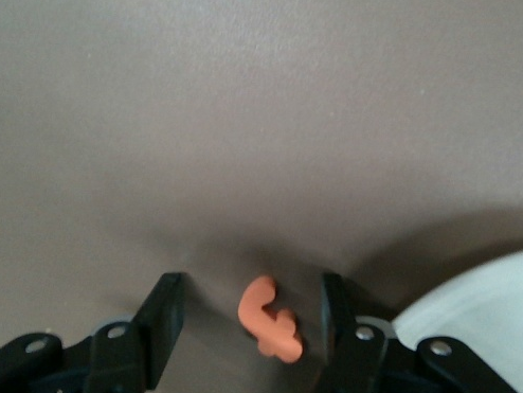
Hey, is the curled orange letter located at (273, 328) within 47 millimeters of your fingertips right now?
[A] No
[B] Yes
[B]
